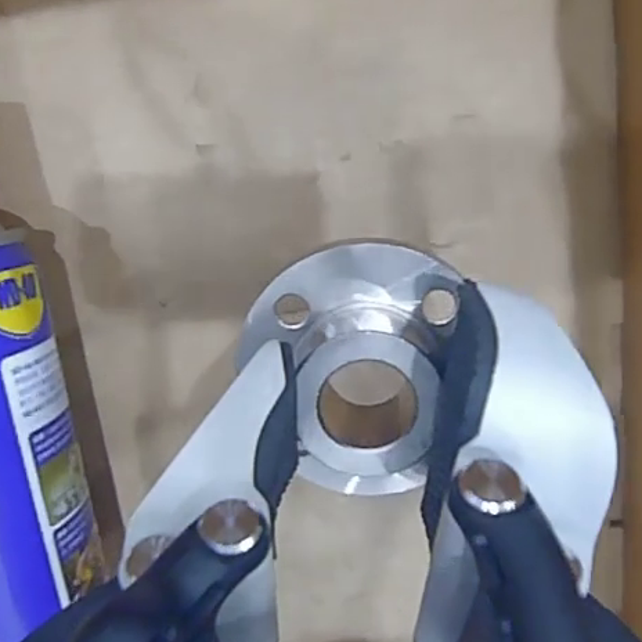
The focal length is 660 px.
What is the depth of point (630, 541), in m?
0.20
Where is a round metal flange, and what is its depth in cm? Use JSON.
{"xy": [354, 302], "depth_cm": 12.7}
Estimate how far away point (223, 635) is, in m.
0.09
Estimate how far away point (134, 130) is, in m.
0.18
